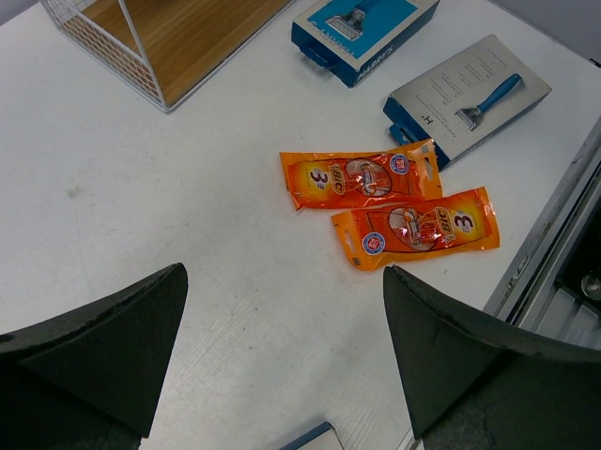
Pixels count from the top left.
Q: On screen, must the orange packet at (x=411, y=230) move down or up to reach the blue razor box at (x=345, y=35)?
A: up
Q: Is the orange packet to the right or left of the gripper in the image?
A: right
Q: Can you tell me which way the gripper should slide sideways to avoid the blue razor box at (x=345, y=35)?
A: left
